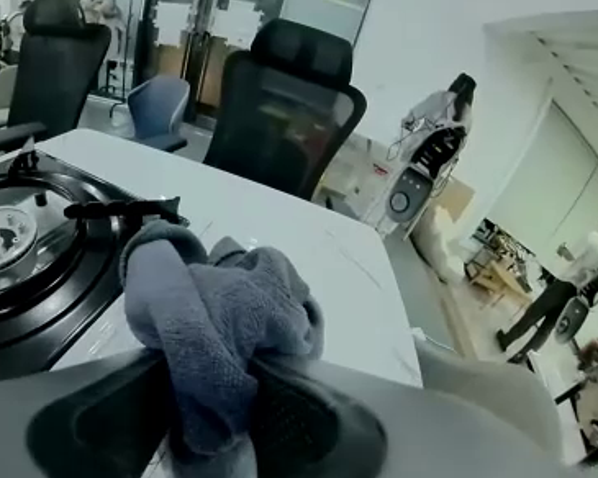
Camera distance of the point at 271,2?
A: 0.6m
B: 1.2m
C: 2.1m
C
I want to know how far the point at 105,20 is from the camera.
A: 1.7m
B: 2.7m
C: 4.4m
A
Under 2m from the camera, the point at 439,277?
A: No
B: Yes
A
